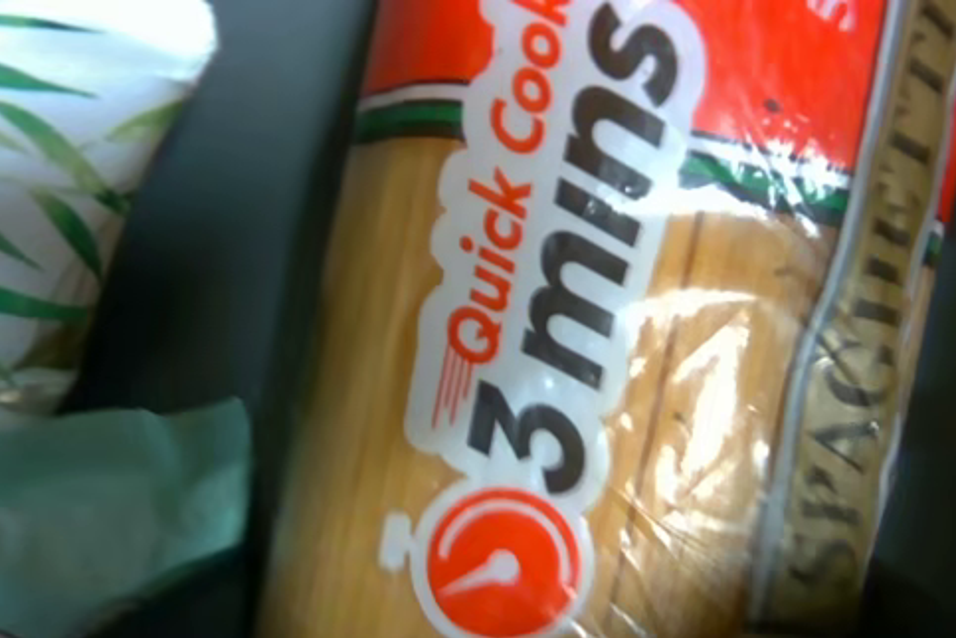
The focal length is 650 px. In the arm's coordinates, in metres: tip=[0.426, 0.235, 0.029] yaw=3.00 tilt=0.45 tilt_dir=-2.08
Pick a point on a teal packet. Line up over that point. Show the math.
Teal packet: pixel (58, 512)
Spot straight below the gripper: (526, 586)
Offset right in the picture ≈ -0.055 m
Offset up in the picture ≈ 0.017 m
Picture right, in the arm's axes = (cos(yaw), sin(yaw)) = (cos(3.00), sin(3.00)) = (-0.990, 0.141)
Picture up, in the arm's axes = (-sin(yaw), cos(yaw)) = (-0.141, -0.990)
Move = offset right × picture right + offset up × picture up = -0.055 × (-0.990, 0.141) + 0.017 × (-0.141, -0.990) = (0.052, -0.025) m
Goal = tip + move = (0.426, 0.235) + (0.052, -0.025) = (0.478, 0.210) m
Length of the move = √(0.052² + (-0.025)²) = 0.058 m
Lined up to begin with (within 0.02 m)? 0.058 ≥ 0.02, so no
